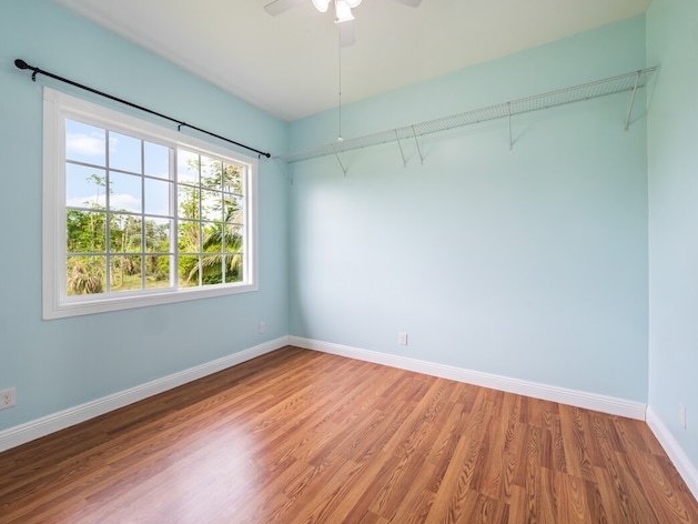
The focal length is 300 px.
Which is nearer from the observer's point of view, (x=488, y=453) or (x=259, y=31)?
(x=488, y=453)

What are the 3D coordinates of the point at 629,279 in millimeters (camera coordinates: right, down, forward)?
(1982, 121, 2131)

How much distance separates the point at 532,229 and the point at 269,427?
2.48m

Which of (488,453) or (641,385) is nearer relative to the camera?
(488,453)

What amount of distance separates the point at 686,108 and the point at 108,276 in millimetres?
3782

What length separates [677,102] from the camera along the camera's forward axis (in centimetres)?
164

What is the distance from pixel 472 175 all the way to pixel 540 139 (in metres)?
0.56

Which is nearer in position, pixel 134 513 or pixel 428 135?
pixel 134 513

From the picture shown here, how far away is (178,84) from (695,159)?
11.7 feet

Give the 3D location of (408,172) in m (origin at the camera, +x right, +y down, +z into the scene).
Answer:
(0.59, -0.88, 2.99)

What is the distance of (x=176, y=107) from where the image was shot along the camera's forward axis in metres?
2.69

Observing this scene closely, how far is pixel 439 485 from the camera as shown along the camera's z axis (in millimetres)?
1531

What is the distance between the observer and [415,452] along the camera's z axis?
1794 mm

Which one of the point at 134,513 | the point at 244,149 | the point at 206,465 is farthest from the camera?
the point at 244,149

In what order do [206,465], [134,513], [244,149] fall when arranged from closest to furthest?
[134,513]
[206,465]
[244,149]

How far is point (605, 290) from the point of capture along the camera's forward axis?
2204mm

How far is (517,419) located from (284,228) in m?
3.04

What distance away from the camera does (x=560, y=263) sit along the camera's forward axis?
235 cm

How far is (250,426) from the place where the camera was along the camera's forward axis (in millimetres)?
2065

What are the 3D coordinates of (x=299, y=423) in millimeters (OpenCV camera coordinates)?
(-345, 1116, 2102)

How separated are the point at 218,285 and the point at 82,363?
4.01 ft

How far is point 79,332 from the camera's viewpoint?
6.94 ft

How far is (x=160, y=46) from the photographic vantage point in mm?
2424
